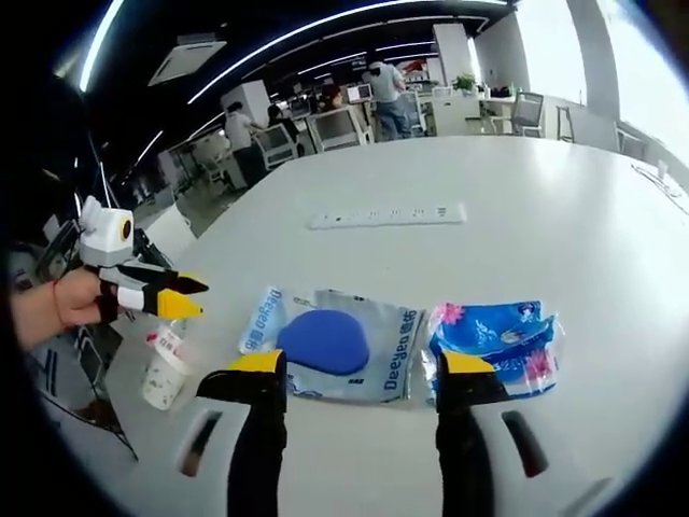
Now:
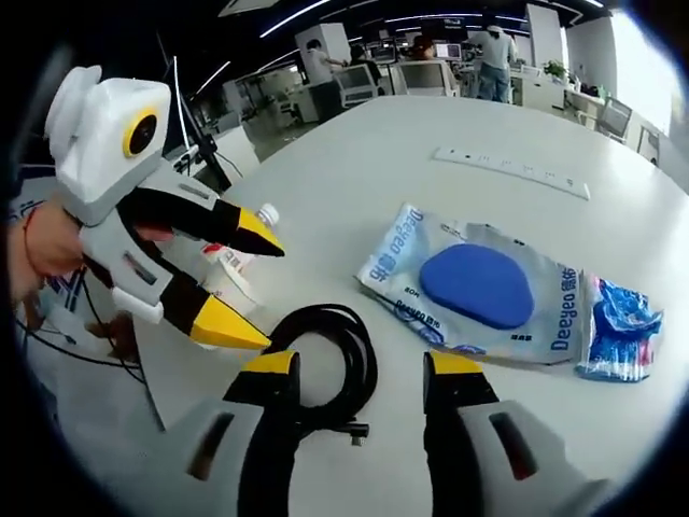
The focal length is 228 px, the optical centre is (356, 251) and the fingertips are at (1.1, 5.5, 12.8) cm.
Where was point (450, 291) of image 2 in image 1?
[299, 351]
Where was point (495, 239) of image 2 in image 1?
[338, 300]
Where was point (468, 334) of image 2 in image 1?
[314, 382]
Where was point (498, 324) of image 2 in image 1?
[336, 372]
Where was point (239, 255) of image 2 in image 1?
[171, 340]
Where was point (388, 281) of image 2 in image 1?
[257, 349]
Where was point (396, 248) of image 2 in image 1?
[261, 324]
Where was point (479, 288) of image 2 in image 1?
[319, 345]
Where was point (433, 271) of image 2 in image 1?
[286, 338]
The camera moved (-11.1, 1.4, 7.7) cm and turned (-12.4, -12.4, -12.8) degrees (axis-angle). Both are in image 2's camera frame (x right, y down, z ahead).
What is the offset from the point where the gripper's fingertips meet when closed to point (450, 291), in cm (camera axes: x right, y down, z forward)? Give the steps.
In image 1: (299, 351)
Lens distortion: too large to triangulate
Estimated depth: about 18.3 cm
Right of the camera: about 8.2 cm
Down from the camera: about 3.5 cm
Offset = (right, down, depth) - fingertips = (8.2, 3.5, 18.3) - (1.1, 5.5, 12.8) = (7.1, -2.0, 5.5) cm
Between the fingers? no
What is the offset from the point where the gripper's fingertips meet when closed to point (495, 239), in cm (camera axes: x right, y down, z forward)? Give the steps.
In image 1: (338, 300)
Lens distortion: too large to triangulate
Estimated depth: about 20.1 cm
Right of the camera: about 14.3 cm
Down from the camera: about -1.2 cm
Offset = (right, down, depth) - fingertips = (14.3, -1.2, 20.1) - (1.1, 5.5, 12.8) = (13.2, -6.7, 7.3) cm
Between the fingers? no
